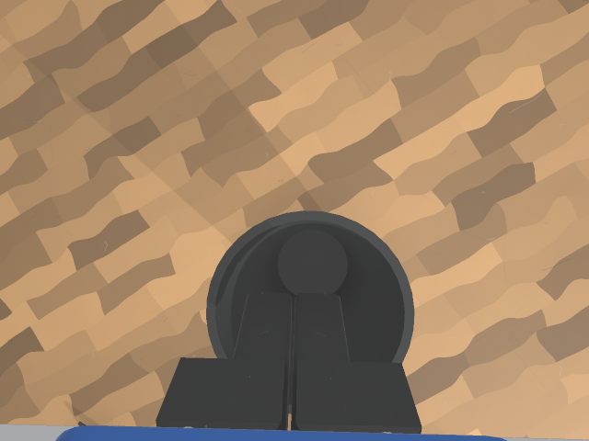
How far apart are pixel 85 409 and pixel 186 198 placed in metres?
0.143

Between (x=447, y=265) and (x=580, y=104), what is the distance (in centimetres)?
11.4

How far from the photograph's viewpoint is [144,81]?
0.233 meters

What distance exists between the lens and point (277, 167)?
231 mm

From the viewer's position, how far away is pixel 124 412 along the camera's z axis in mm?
242

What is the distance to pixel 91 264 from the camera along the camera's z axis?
23.9cm

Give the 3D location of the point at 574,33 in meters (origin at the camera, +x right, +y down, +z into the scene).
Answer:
(0.153, -0.102, 0.218)

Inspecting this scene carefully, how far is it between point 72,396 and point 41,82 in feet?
0.622

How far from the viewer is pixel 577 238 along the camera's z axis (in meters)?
0.223

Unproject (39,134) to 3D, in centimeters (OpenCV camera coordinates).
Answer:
(-15.2, -5.1, 23.8)

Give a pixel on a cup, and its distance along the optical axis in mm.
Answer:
(317, 270), 228 mm

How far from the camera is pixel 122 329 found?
0.788 ft

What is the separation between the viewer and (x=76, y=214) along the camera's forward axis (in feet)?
0.783

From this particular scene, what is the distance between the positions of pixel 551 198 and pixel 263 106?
0.170m

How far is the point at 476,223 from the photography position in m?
0.226
